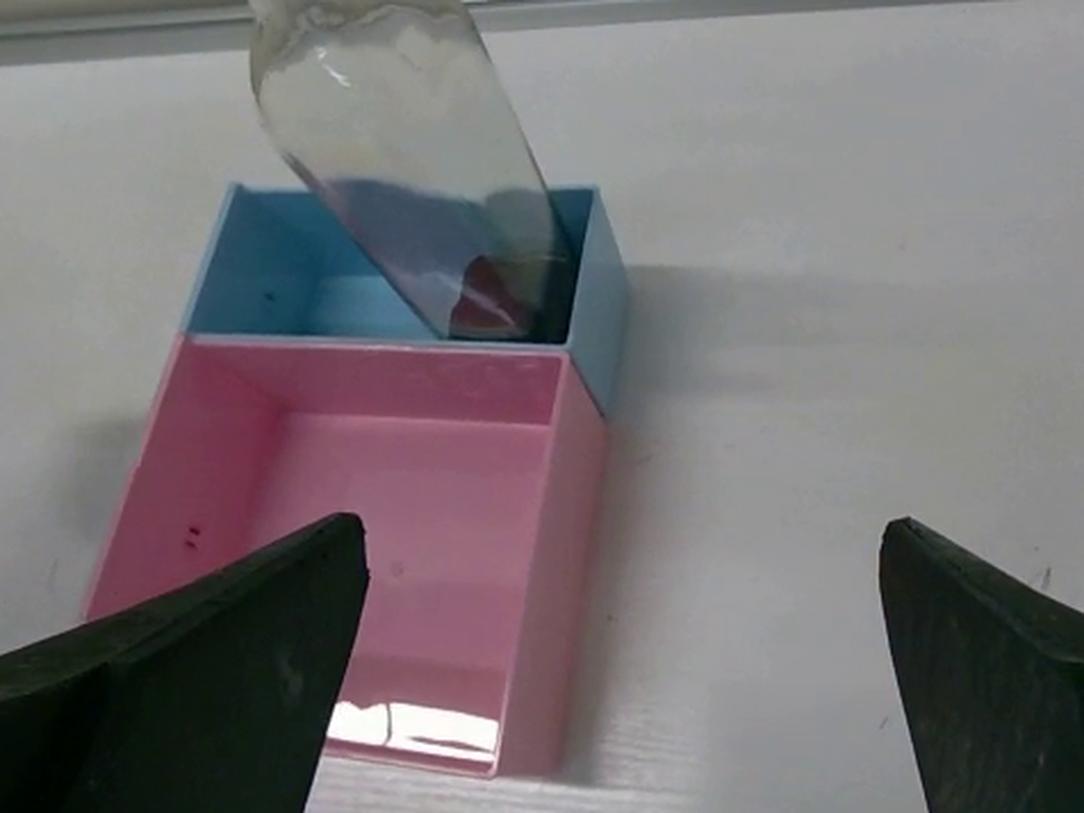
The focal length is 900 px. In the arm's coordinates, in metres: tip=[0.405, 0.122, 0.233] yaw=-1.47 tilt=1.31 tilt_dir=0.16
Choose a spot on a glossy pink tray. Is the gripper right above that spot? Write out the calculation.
Glossy pink tray: at (467, 454)
Spot straight below the gripper: (746, 705)
Gap right in the picture ≈ -0.119 m
Gap up in the picture ≈ 0.108 m
Picture right, in the arm's axes = (cos(yaw), sin(yaw)) = (cos(-1.47), sin(-1.47)) = (0.101, -0.995)
Picture up, in the arm's axes = (-sin(yaw), cos(yaw)) = (0.995, 0.101)
Move = gap right * picture right + gap up * picture up = -0.119 * (0.101, -0.995) + 0.108 * (0.995, 0.101) = (0.095, 0.129) m
Target = tip + move = (0.405, 0.122) + (0.095, 0.129) = (0.500, 0.251) m
Length of the move = sqrt(0.095^2 + 0.129^2) = 0.160 m
Lined up (within 0.02 m)? 0.160 >= 0.02, so no
